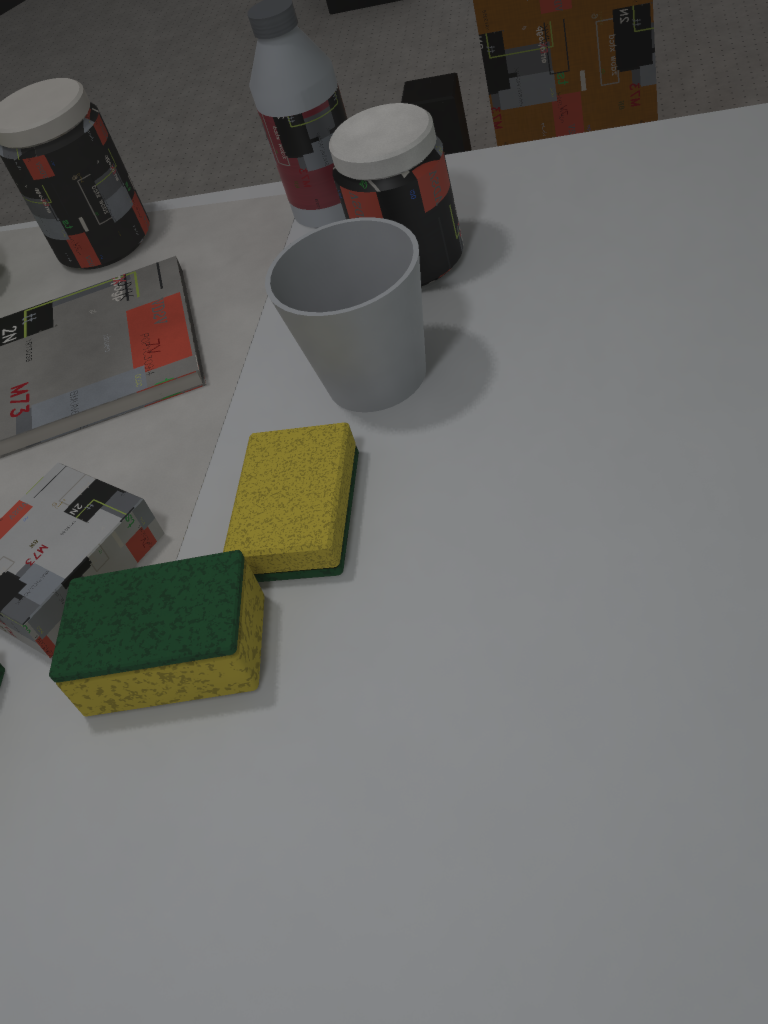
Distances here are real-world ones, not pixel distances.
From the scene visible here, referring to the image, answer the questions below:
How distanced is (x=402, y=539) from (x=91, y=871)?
0.707 ft

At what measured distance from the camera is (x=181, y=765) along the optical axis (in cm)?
47.9

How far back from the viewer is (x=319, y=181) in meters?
0.72

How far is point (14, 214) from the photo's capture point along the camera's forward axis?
2.91m

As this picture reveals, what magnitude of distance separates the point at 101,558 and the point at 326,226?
8.93 inches

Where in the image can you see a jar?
(399, 179)

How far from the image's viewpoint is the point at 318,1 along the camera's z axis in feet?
11.12

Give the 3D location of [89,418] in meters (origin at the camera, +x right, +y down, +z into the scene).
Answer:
(-0.187, -0.059, 0.658)

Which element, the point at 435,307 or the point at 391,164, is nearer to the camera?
the point at 391,164

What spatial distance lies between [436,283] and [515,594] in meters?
0.26

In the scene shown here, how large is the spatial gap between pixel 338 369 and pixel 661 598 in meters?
0.22

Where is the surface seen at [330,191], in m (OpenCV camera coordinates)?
(-0.038, -0.225, 0.729)

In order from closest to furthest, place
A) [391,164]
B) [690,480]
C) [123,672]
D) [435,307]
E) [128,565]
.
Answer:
1. [123,672]
2. [690,480]
3. [128,565]
4. [391,164]
5. [435,307]

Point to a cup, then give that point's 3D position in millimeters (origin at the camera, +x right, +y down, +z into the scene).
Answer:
(367,335), at (-9, -94, 555)

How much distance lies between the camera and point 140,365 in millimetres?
669

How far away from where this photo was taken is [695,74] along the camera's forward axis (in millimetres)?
2548

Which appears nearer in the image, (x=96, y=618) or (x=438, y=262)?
(x=96, y=618)

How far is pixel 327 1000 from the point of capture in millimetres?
395

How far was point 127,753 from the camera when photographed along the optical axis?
49.0 cm
